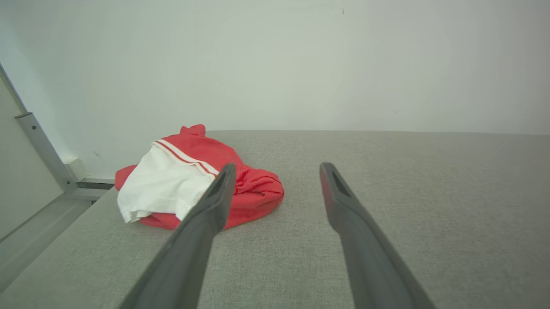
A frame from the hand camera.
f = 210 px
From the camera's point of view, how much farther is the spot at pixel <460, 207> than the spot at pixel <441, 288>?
6.9cm
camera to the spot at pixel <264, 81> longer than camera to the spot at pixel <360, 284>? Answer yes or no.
Yes
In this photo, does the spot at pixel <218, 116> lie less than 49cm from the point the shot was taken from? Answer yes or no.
No
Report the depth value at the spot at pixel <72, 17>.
55.7cm
